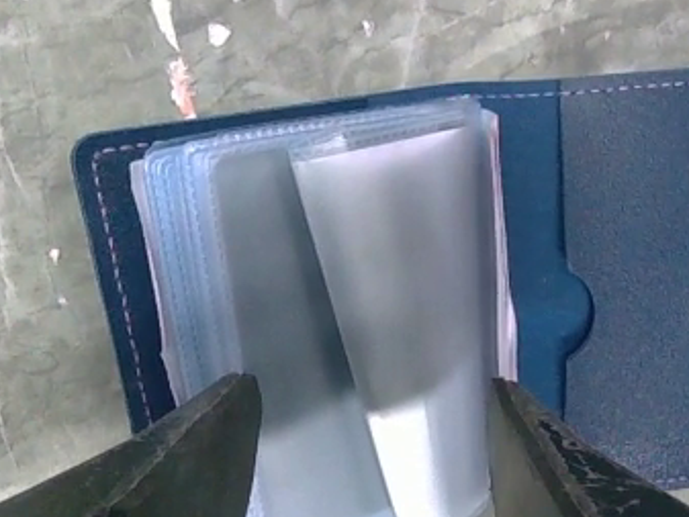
Who's farther from the camera here, the spot at (x=123, y=505) or the spot at (x=281, y=27)? Reply in plain English. Between the spot at (x=123, y=505) and the spot at (x=281, y=27), the object deeper in the scene is the spot at (x=281, y=27).
Who's farther from the camera here, the spot at (x=612, y=346) or the spot at (x=160, y=217)? Reply in plain English. Between the spot at (x=612, y=346) and the spot at (x=160, y=217), the object deeper in the scene is the spot at (x=612, y=346).
Please report the distance between the lens and the spot at (x=268, y=182). In cm, please. Reply in plain English. Relative to the camera, the spot at (x=268, y=182) sits at a depth of 15.1 centimeters.
I'd like the distance from the camera to the spot at (x=315, y=33). In cm, please. Reply in plain English. The image puts the spot at (x=315, y=33) at a depth of 16.3 centimeters.
Estimate depth: the spot at (x=354, y=121). In cm, please. Reply in plain English. The estimated depth of the spot at (x=354, y=121) from the camera is 15.6 centimeters.
